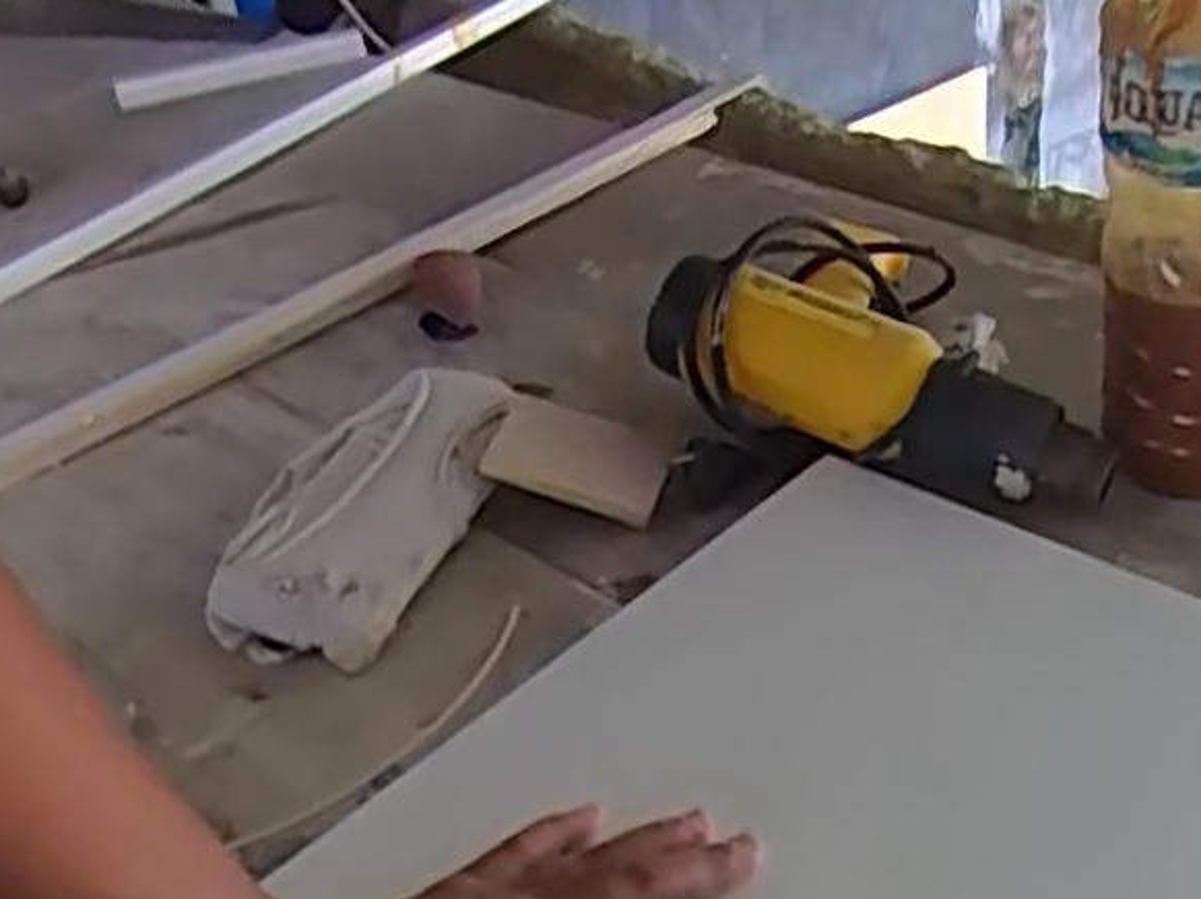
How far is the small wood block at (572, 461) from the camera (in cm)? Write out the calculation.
Edges: (493, 435), (661, 490)
Actual span ~ 9.2 cm
Span in the image = sqrt((661 - 493)**2 + (490 - 435)**2) = 177 px
Focal length ~ 1450 px
Distance from the camera = focal length * actual span / span in the image = 1450 * 9.2 / 177 = 75.4 cm
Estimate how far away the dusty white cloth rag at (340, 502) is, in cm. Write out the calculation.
Edges: (465, 369), (254, 661)
Actual span ~ 18.1 cm
Span in the image = sqrt((465 - 254)**2 + (661 - 369)**2) = 360 px
Distance from the camera = focal length * actual span / span in the image = 1450 * 18.1 / 360 = 72.9 cm
